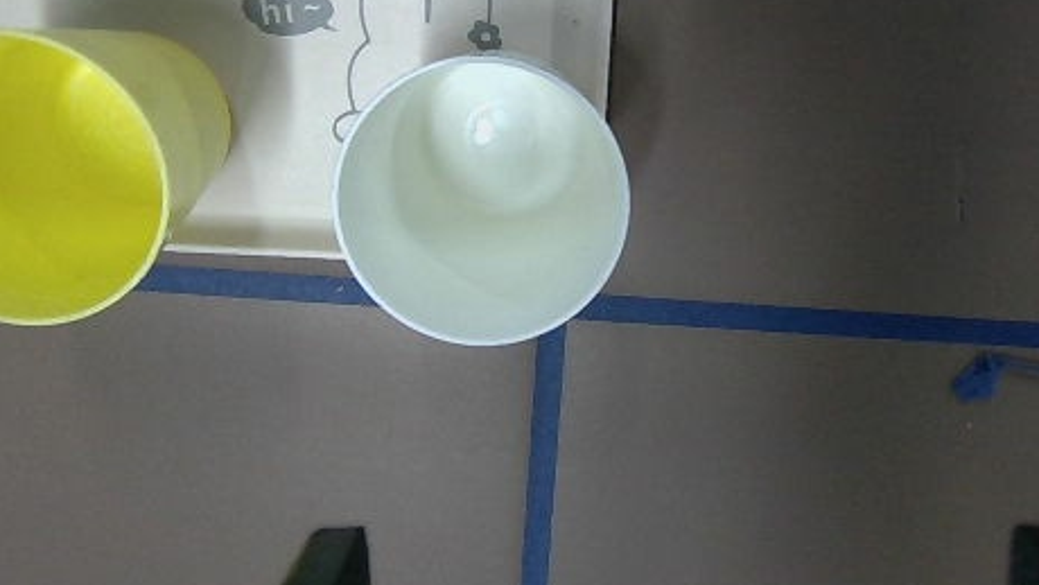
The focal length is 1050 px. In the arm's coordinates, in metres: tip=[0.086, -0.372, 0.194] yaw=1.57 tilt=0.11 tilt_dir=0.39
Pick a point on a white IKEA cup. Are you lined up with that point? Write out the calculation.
White IKEA cup: pixel (484, 199)
Where the gripper would land: (631, 209)
Gap right in the picture ≈ -0.050 m
Gap up in the picture ≈ 0.005 m
Picture right, in the arm's axes = (cos(yaw), sin(yaw)) = (cos(1.57), sin(1.57)) = (0.001, 1.000)
Picture up, in the arm's axes = (-sin(yaw), cos(yaw)) = (-1.000, 0.001)
Move = gap right · picture right + gap up · picture up = -0.050 · (0.001, 1.000) + 0.005 · (-1.000, 0.001) = (-0.005, -0.050) m
New position = tip + move = (0.086, -0.372) + (-0.005, -0.050) = (0.081, -0.422) m
Length of the move = √((-0.005)² + (-0.050)²) = 0.050 m
Lined up (within 0.02 m)? 0.050 ≥ 0.02, so no
